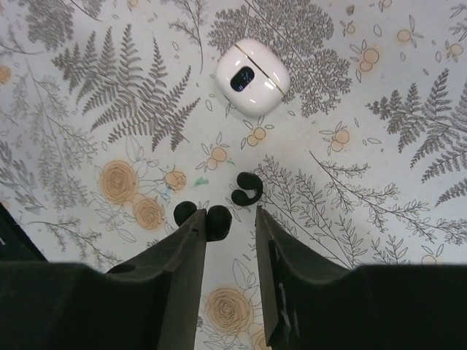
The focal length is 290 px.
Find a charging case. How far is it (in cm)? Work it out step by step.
Position in the image: (252, 76)
Endpoints: (226, 52), (277, 103)
Span in the image = √((277 − 226)² + (103 − 52)²) = 72 px
True span ≈ 5.2 cm
Depth = focal length × true span ÷ span in the image = 290 × 5.2 ÷ 72 = 20.9 cm
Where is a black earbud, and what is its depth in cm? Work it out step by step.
Position in the image: (246, 180)
Endpoints: (242, 206), (253, 173)
Span in the image = √((253 − 242)² + (206 − 173)²) = 35 px
True span ≈ 2.7 cm
Depth = focal length × true span ÷ span in the image = 290 × 2.7 ÷ 35 = 22.4 cm
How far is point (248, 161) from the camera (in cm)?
22.7
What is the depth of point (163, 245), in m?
0.095
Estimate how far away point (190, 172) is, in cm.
24.0
